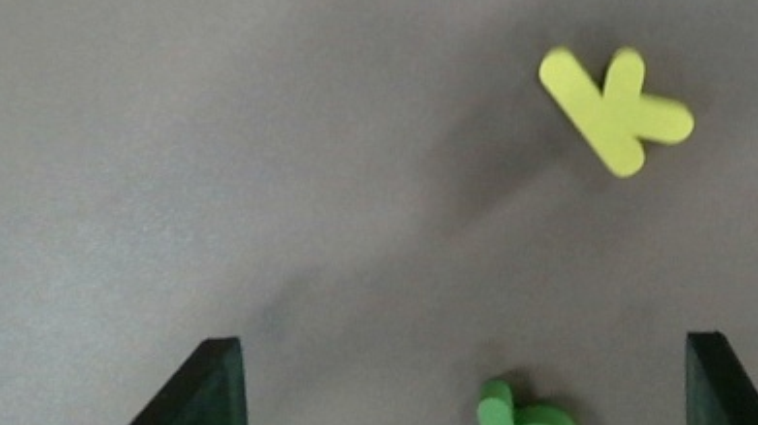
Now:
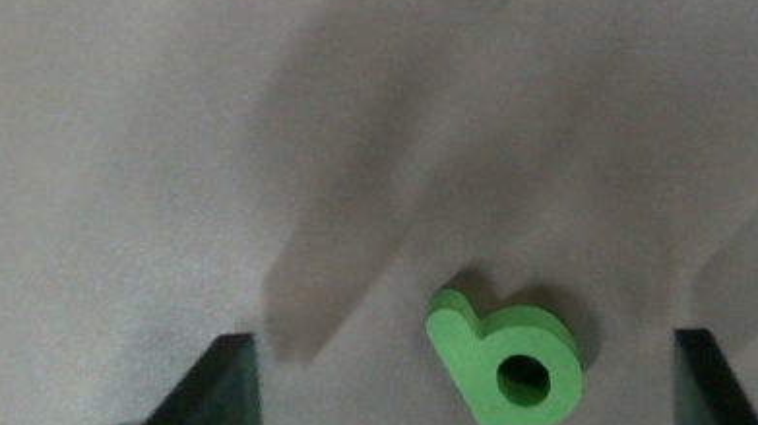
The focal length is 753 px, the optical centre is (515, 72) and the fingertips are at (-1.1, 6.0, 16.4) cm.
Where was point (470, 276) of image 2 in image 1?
[518, 375]
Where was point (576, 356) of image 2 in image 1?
out of view
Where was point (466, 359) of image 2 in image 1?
out of view
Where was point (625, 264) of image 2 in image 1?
[635, 387]
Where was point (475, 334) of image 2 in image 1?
[511, 423]
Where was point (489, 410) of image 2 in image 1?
out of view
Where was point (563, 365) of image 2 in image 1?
out of view
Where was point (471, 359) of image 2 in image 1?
out of view
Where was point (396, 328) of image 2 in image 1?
[450, 398]
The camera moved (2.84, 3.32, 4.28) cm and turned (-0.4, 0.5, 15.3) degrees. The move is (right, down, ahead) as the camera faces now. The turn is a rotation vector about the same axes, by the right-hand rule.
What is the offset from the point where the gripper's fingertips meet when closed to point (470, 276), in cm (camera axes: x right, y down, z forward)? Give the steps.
Same point in image 1: (518, 375)
Lens distortion: small
With the camera's turn undone = (518, 375) rotated by (0.4, -0.5, -15.3) degrees = (590, 358)
Disparity in x = 590 − 470 = 120 px
Pixels from centre = 590 − 515 = 75 px
Depth = (focal length × move right − pixels from centre × move ahead) ÷ disparity = (753 × 2.84 − 75 × 4.28) ÷ 120 = (2138.52 − 321) ÷ 120 = 1817.52 ÷ 120 = 15.1 cm
Right of the camera = (x − centre x) × depth ÷ focal length = (470 − 515) × 15.1 ÷ 753 = -0.9 cm
Down from the camera = (y − centre y) × depth ÷ focal length = (276 − 72) × 15.1 ÷ 753 = 4.1 cm
From the fingertips = (right, down, depth) − fingertips = (-0.9, 4.1, 15.1) − (-1.1, 6.0, 16.4) = (0.2, -1.9, -1.3) cm
Between the fingers? no
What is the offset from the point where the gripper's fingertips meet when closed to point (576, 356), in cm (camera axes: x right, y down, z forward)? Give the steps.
Same point in image 1: out of view, so can't triangulate
Estimated depth ≈ 14.9 cm
Right of the camera = (x − centre x) × depth ÷ focal length = (576 − 515) × 14.9 ÷ 753 = 1.2 cm
Down from the camera = (y − centre y) × depth ÷ focal length = (356 − 72) × 14.9 ÷ 753 = 5.6 cm
From the fingertips = (right, down, depth) − fingertips = (1.2, 5.6, 14.9) − (-1.1, 6.0, 16.4) = (2.3, -0.4, -1.5) cm
Between the fingers? maybe
